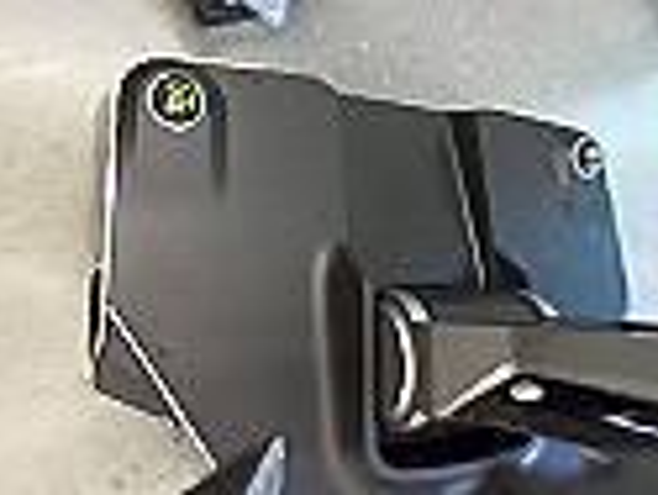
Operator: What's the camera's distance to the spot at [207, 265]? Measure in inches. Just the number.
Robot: 17.6
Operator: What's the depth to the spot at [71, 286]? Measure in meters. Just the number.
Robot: 0.688
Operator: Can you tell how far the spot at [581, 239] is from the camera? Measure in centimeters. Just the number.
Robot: 63.6
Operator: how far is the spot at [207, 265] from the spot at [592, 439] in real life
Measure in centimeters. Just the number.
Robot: 33.0
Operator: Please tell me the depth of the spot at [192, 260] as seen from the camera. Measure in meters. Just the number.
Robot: 0.443
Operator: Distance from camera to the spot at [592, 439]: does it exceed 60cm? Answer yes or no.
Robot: no
